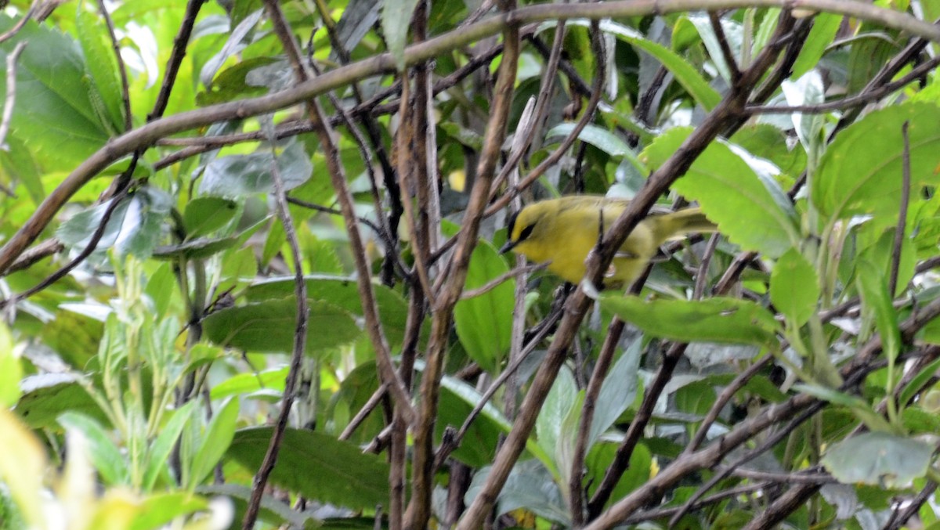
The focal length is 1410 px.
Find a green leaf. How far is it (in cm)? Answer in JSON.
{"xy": [699, 319], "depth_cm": 80.3}
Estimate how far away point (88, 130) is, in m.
0.957
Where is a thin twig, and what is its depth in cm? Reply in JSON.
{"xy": [901, 210], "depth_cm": 80.4}
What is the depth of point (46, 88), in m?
0.943
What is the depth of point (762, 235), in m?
0.839
